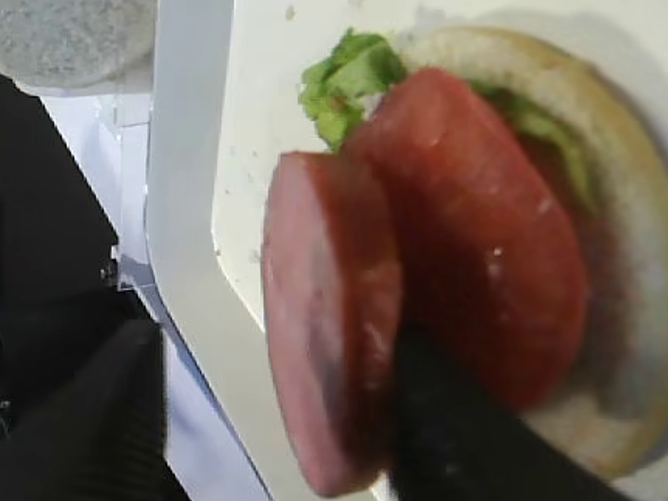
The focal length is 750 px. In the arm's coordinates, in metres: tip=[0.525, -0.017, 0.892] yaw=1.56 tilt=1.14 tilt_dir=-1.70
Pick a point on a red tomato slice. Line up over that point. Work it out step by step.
Red tomato slice: pixel (475, 244)
Where the gripper would land: (308, 373)
Gap right in the image ≈ 0.003 m
Gap up in the image ≈ 0.019 m
Image right, in the arm's axes = (cos(yaw), sin(yaw)) = (cos(1.56), sin(1.56)) = (0.011, 1.000)
Image up, in the arm's axes = (-sin(yaw), cos(yaw)) = (-1.000, 0.011)
Move = gap right × image right + gap up × image up = 0.003 × (0.011, 1.000) + 0.019 × (-1.000, 0.011) = (-0.019, 0.003) m
New position = tip + move = (0.525, -0.017) + (-0.019, 0.003) = (0.506, -0.014) m
Distance to move = √((-0.019)² + 0.003²) = 0.019 m
Lined up before the move (within 0.02 m)? 0.019 < 0.02, so yes
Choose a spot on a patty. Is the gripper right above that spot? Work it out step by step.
Patty: pixel (334, 337)
Where the gripper would land: (308, 373)
Gap right in the image ≈ 0.009 m
Gap up in the image ≈ 0.011 m
Image right, in the arm's axes = (cos(yaw), sin(yaw)) = (cos(1.56), sin(1.56)) = (0.011, 1.000)
Image up, in the arm's axes = (-sin(yaw), cos(yaw)) = (-1.000, 0.011)
Move = gap right × image right + gap up × image up = 0.009 × (0.011, 1.000) + 0.011 × (-1.000, 0.011) = (-0.011, 0.009) m
New position = tip + move = (0.525, -0.017) + (-0.011, 0.009) = (0.514, -0.008) m
Distance to move = √((-0.011)² + 0.009²) = 0.014 m
Lined up (within 0.02 m)? 0.014 < 0.02, so yes
